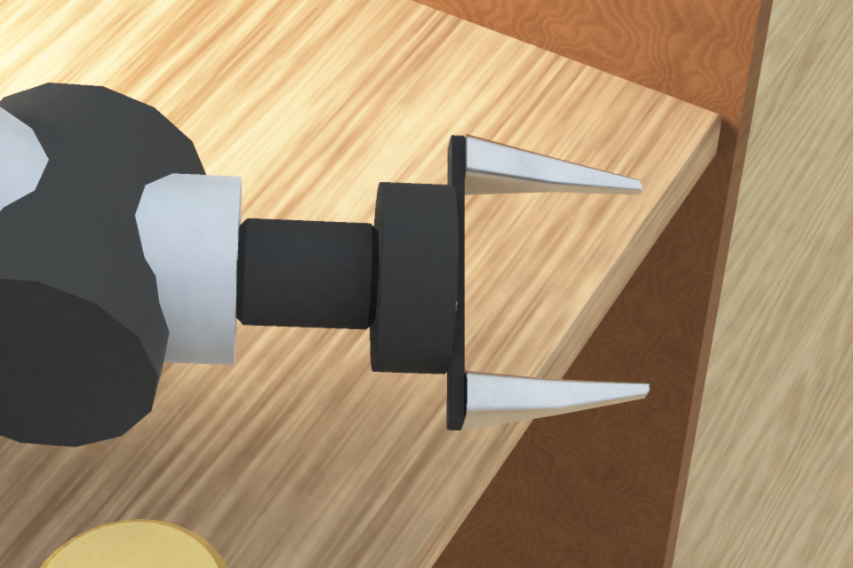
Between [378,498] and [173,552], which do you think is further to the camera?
[378,498]

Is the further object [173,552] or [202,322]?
[202,322]

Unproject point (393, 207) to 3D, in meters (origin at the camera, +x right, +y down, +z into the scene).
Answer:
(-0.013, -0.030, 0.752)

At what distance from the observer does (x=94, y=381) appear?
734 mm

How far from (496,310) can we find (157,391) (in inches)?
6.42

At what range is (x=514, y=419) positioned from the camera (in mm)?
764

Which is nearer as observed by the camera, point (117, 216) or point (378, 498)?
point (117, 216)

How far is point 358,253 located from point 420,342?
4.3cm

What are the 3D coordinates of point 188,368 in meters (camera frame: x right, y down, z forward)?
(-0.109, 0.039, 0.882)

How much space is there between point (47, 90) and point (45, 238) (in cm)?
8.3

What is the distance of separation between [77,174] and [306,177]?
246mm

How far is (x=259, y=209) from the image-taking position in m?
0.952

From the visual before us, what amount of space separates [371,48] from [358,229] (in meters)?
0.290

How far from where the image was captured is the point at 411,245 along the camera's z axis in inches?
29.25

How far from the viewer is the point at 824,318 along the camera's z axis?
1802mm

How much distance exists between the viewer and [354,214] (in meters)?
0.951

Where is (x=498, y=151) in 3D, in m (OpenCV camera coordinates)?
(0.030, -0.055, 0.791)

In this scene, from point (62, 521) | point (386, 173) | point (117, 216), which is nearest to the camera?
point (117, 216)

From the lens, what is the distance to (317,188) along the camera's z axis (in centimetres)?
96.3

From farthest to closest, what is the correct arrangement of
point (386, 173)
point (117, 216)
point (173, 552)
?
point (386, 173) → point (117, 216) → point (173, 552)

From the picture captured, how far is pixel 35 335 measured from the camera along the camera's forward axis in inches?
28.26

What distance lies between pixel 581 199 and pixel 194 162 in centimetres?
24.5

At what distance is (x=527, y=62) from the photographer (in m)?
1.030
